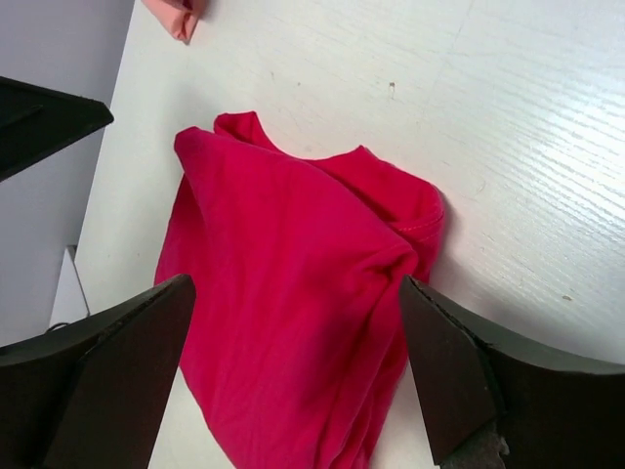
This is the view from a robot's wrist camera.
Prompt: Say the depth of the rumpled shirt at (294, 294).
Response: 0.230 m.

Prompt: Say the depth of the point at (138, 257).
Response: 0.511 m.

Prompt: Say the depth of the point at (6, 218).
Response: 0.675 m.

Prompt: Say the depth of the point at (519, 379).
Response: 0.065 m.

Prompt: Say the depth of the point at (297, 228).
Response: 0.237 m.

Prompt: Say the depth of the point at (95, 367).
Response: 0.081 m.

